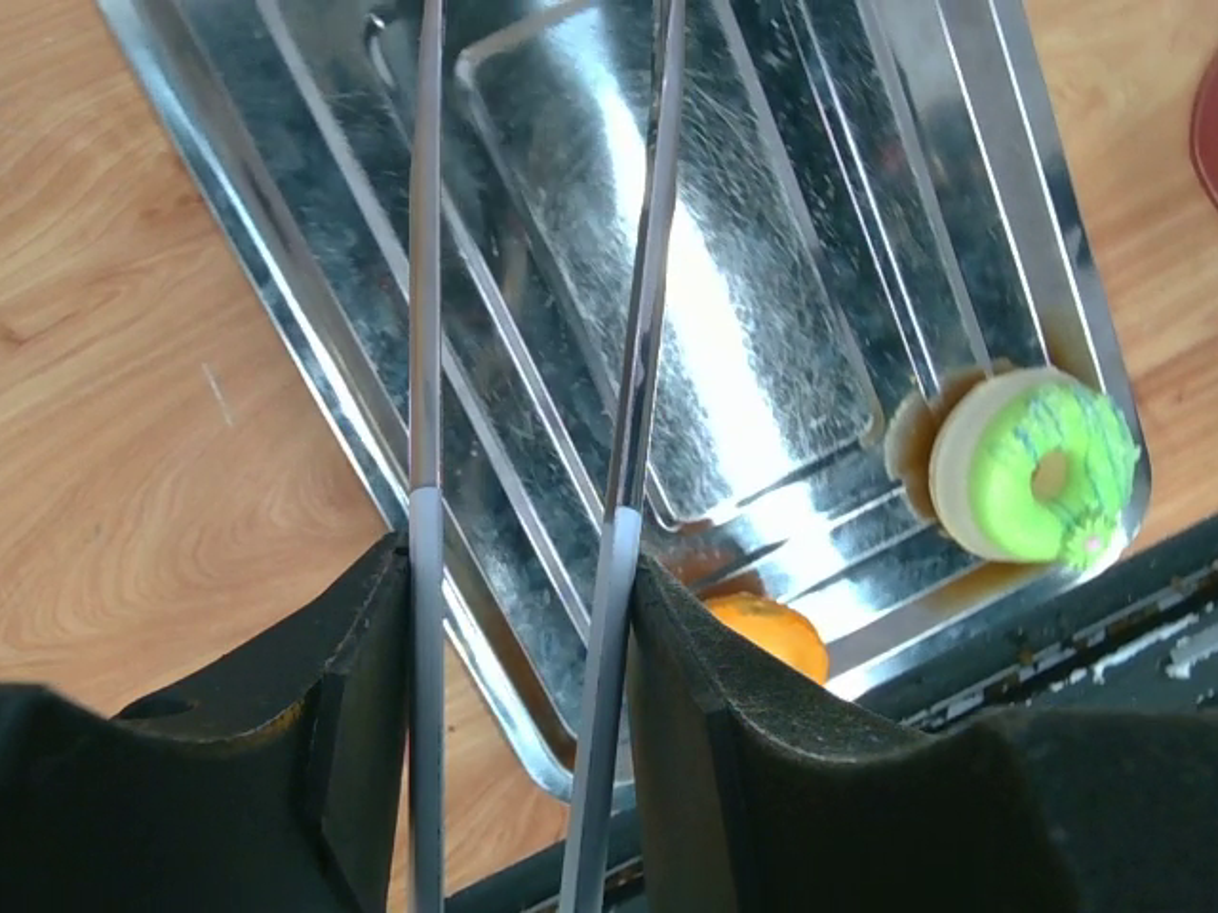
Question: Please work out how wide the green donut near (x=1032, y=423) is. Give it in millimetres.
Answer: Roughly 67 millimetres.

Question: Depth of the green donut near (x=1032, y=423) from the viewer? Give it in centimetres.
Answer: Roughly 26.9 centimetres.

